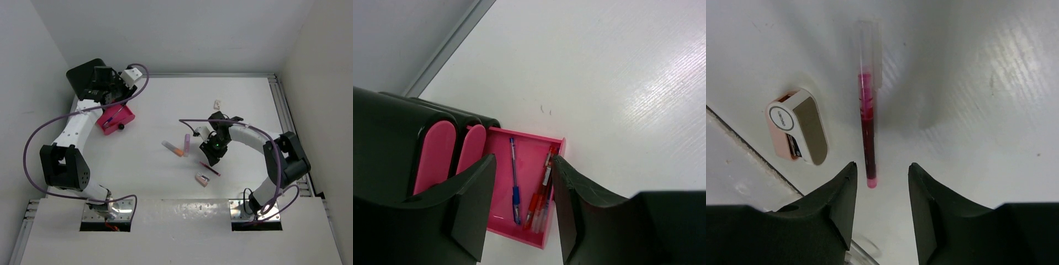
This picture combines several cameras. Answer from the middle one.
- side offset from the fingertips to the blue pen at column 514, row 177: left 2.2 centimeters
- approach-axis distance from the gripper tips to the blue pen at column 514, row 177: 10.0 centimeters
